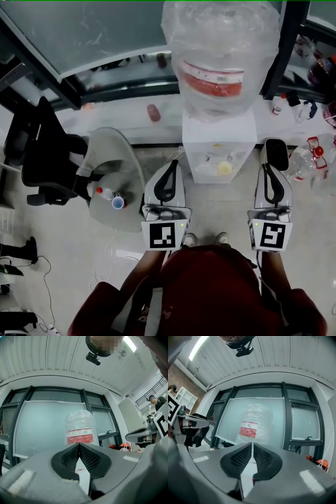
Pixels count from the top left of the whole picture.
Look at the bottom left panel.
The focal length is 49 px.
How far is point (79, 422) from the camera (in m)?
0.330
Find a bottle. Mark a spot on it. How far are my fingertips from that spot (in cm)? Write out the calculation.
Where the fingertips would meet: pixel (81, 441), depth ≈ 11.0 cm
Bottle: pixel (79, 426), depth ≈ 32.4 cm
Forward = object depth - fingertip depth = 32.4 - 11.0 = 21.4 cm
Right of the fingertips ≈ 0.4 cm
Down from the fingertips ≈ -0.1 cm
Total distance = √(forward² + right² + down²) = √(21.4² + 0.4² + (-0.1)²) = 21.4 cm
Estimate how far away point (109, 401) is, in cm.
158.1
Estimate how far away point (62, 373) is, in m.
1.086
